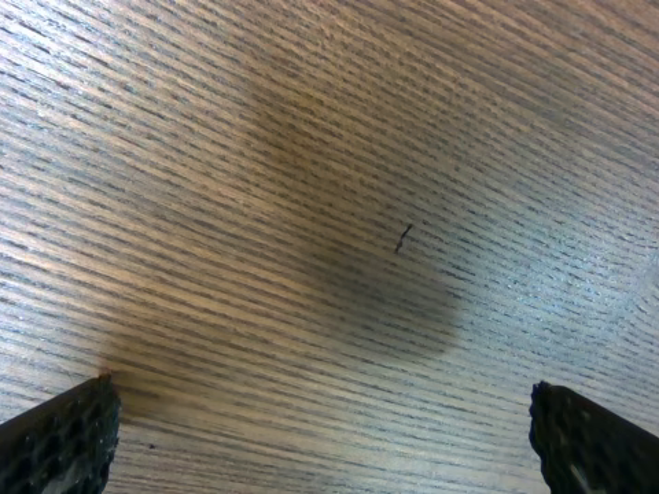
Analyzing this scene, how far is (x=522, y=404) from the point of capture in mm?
122

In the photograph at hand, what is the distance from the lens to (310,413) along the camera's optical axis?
0.11 m

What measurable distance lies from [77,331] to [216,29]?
0.07 meters

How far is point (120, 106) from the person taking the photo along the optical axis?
8.1 cm

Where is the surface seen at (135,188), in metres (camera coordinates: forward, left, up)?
(0.086, 0.038, 0.011)

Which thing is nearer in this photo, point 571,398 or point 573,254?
point 571,398

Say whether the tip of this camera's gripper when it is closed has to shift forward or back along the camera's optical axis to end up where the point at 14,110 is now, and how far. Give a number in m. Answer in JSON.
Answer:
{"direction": "back", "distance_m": 0.017}

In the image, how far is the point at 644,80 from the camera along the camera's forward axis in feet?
0.32

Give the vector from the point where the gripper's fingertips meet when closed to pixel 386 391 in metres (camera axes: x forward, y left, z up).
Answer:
(0.017, -0.015, -0.002)

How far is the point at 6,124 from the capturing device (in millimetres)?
79

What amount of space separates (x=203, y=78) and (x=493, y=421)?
11.3cm

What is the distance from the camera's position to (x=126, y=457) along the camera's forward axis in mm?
105

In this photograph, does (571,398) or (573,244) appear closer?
(571,398)

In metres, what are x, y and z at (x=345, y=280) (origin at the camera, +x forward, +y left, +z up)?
(0.100, -0.004, -0.008)

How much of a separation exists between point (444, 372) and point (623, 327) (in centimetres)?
5.3

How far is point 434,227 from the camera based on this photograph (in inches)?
3.95

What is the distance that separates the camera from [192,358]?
100 mm

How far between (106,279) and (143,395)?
0.095 feet

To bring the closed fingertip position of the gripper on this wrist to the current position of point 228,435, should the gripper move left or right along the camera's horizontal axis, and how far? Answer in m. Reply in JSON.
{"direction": "left", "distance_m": 0.024}

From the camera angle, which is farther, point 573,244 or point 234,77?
point 573,244

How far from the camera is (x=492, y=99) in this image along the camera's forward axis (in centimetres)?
9.3

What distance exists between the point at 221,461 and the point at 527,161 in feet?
0.34

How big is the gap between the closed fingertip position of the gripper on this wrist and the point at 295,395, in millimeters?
15

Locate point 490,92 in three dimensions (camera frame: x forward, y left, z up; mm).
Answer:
(93, -34, 32)

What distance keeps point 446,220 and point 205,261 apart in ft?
0.18
